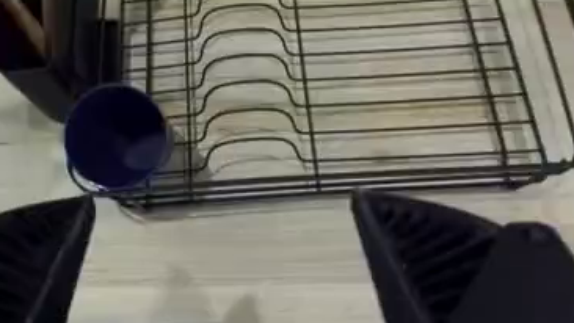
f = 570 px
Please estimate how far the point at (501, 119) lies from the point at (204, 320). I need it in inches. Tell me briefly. Approximately 12.4 inches.
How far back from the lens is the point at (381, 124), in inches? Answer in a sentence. Its depth is about 21.0 inches.
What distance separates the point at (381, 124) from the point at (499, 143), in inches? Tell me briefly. Roughly 4.0 inches.
